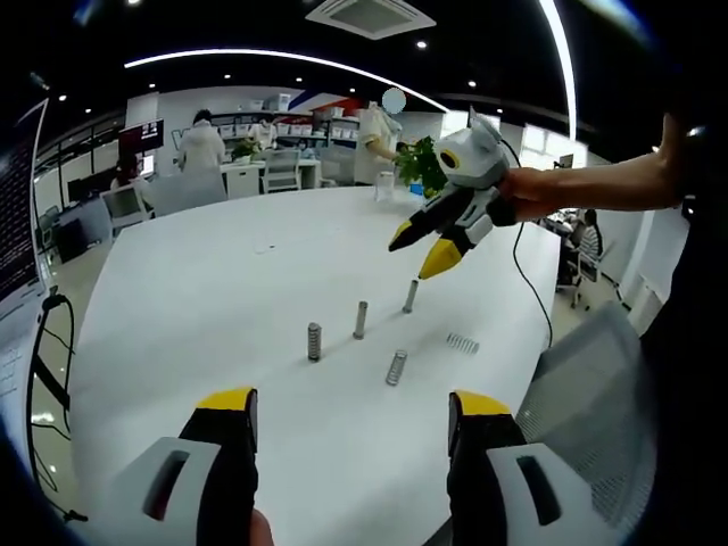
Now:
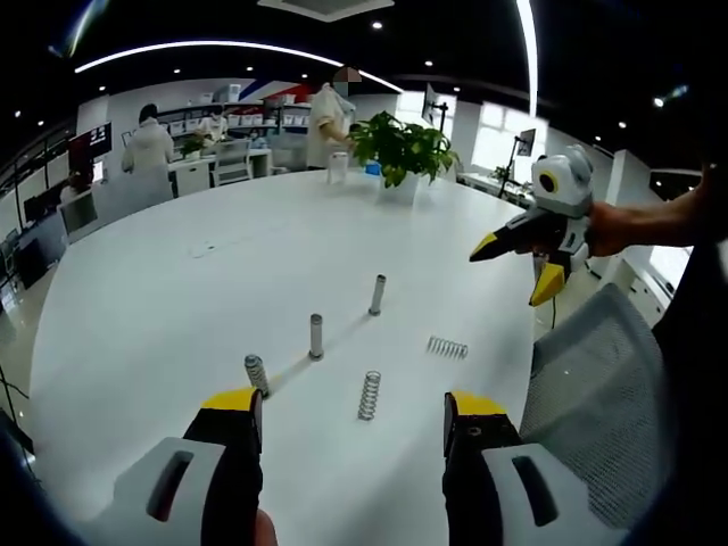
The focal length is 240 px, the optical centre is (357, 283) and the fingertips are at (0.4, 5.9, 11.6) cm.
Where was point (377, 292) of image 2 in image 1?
[410, 294]
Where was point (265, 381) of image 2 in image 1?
[319, 347]
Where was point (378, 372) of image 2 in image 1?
[405, 352]
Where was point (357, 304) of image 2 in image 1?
[394, 301]
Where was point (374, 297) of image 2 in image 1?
[408, 298]
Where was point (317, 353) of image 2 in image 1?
[360, 333]
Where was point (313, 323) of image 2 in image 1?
[360, 308]
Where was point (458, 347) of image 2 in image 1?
[472, 344]
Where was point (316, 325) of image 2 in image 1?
[362, 310]
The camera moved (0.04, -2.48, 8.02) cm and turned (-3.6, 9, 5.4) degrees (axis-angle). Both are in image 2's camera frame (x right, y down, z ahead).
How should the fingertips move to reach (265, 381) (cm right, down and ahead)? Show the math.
In image 1: (319, 347)
Lens distortion: too large to triangulate
Estimated depth ≈ 19.4 cm
Right of the camera ≈ -8.4 cm
Down from the camera ≈ 8.9 cm
Offset = (right, down, depth) − fingertips = (-8.4, 8.9, 19.4) − (0.4, 5.9, 11.6) = (-8.8, 3.0, 7.8) cm
Would the fingertips close on that exact spot? no
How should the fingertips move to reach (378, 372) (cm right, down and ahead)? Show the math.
In image 1: (405, 352)
Lens distortion: small
With the camera's turn undone = (405, 352) rotated by (3.6, -9, -5.4) degrees = (372, 332)
Disparity in y = 332 − 372 = -40 px
Pixels from centre = 332 − 283 = 49 px
Depth = (focal length × move down − pixels from centre × move ahead) / disparity = (240 × (-2.48) − 49 × 8.02) / (-40) = (-595.2 − 392.98) / (-40) = -988.18 / (-40) = 24.7 cm
Right of the camera ≈ 2.2 cm
Down from the camera ≈ 9.6 cm
Offset = (right, down, depth) − fingertips = (2.2, 9.6, 24.7) − (0.4, 5.9, 11.6) = (1.8, 3.7, 13.1) cm
Would the fingertips close on that exact spot? no
